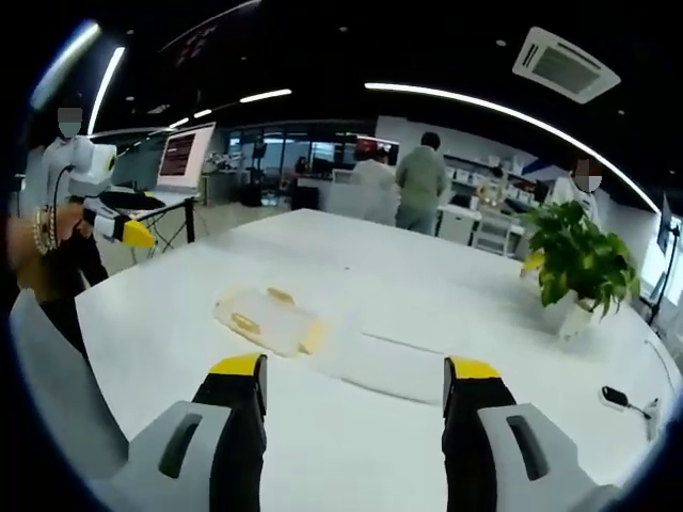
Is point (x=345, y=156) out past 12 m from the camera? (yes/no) No
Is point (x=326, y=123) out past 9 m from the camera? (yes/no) No
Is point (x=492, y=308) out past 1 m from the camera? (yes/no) No
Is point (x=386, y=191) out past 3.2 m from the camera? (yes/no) No
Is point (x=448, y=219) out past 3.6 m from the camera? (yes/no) No
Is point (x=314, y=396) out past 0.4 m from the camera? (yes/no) No
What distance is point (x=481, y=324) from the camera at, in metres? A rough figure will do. Approx. 0.4 m
